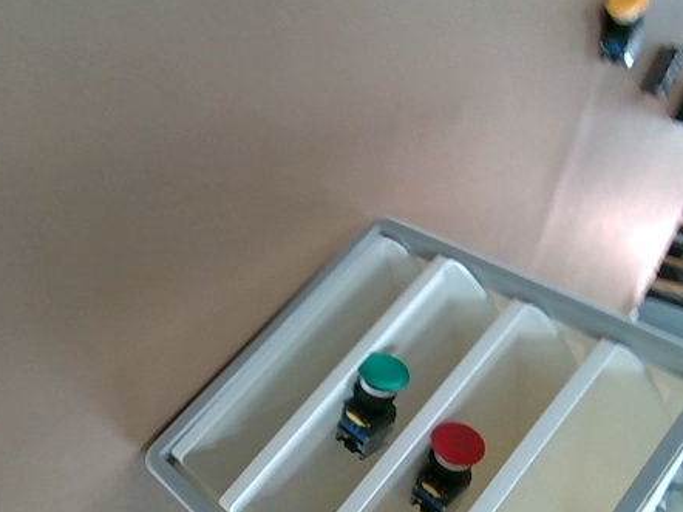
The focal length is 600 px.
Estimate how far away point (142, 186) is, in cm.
34.9
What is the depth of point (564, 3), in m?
0.570
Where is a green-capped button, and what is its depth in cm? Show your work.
Location: (383, 372)
Opposite edges: (363, 362), (405, 382)
Apparent size = sqrt((405 - 363)**2 + (382 - 362)**2) = 47 px
True size ~ 3.4 cm
Distance from the camera = focal length * true size / apparent size = 600 * 3.4 / 47 = 43.4 cm
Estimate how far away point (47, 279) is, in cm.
33.5
